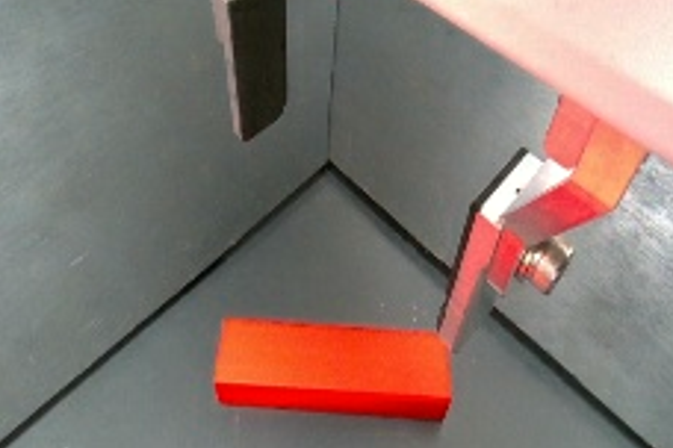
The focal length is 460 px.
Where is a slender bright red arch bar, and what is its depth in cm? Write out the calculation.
Position in the image: (261, 364)
Edges: (216, 361), (449, 377)
Apparent span = √((449 - 216)² + (377 - 361)²) = 234 px
Actual span ≈ 14.9 cm
Distance = focal length × actual span / apparent span = 460 × 14.9 / 234 = 29.3 cm
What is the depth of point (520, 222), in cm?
11.3
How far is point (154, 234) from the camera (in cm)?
33.3
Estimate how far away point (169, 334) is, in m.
0.34
